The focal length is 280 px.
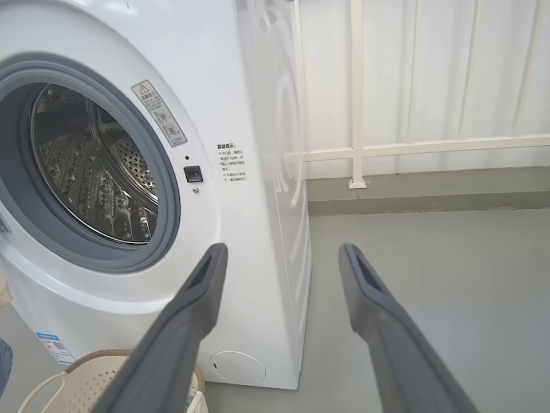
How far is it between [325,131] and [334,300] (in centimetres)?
67.3

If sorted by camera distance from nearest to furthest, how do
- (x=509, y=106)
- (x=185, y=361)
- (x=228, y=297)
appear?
(x=185, y=361), (x=228, y=297), (x=509, y=106)

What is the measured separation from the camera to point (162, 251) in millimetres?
442

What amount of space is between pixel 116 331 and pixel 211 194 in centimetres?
37.2

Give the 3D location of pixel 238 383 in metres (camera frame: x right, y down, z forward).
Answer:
(-0.071, 0.340, 0.545)

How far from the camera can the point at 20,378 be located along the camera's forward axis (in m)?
0.65

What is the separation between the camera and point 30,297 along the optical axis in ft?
1.76

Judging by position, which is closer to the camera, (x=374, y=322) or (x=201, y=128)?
(x=374, y=322)

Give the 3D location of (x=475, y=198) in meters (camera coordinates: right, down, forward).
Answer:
(0.724, -0.030, 1.020)

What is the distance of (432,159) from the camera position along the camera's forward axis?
1.21 metres

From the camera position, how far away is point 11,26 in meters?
0.31

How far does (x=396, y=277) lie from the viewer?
784 millimetres

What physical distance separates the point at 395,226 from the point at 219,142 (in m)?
0.86

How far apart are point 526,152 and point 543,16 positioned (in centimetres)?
49.9

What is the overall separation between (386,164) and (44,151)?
3.856 feet

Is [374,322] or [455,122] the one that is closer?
[374,322]

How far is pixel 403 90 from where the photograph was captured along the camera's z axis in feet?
3.41

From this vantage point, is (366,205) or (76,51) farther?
(366,205)

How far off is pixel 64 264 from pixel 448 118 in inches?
48.94

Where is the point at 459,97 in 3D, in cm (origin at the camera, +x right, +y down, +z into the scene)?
(66.6, -39.5, 101.6)

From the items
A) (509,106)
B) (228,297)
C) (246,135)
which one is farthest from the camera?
(509,106)

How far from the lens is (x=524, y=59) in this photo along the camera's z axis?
922 mm

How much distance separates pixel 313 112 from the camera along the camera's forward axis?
110.9cm
